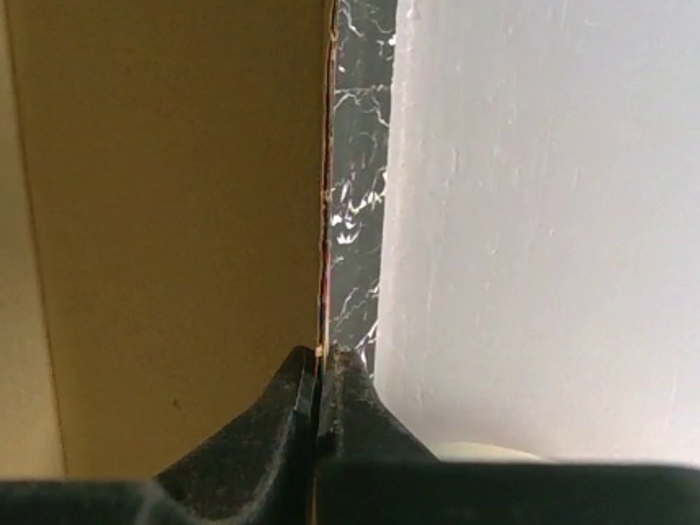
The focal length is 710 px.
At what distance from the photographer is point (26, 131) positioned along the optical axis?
0.601 ft

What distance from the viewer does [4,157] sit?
7.38 inches

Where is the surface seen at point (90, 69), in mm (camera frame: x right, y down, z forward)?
(-61, -46, 169)

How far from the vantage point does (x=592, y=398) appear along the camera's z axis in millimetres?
560

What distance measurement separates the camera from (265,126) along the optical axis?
0.155 m

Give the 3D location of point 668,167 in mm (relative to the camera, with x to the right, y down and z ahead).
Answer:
(224, -66, 496)

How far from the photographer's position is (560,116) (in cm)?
51.8

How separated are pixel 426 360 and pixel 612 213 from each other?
0.650 ft

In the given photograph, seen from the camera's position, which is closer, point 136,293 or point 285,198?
point 285,198

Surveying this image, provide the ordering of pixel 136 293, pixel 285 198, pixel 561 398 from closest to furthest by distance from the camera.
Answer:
pixel 285 198
pixel 136 293
pixel 561 398

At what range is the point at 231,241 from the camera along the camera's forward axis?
0.166m

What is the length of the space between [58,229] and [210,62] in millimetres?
66

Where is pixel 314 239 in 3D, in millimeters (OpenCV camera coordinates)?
(-8, -5, 159)

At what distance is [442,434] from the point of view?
2.043 ft

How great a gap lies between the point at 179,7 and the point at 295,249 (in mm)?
58

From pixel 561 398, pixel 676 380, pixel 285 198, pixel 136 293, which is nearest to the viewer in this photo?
pixel 285 198

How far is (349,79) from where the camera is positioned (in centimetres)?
46.7

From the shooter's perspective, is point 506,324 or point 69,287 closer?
point 69,287

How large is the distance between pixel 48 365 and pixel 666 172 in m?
0.437

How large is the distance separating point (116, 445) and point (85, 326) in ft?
0.118

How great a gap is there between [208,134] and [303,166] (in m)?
0.024

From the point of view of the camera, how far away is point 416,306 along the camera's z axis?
60.1 cm

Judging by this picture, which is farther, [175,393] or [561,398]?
[561,398]
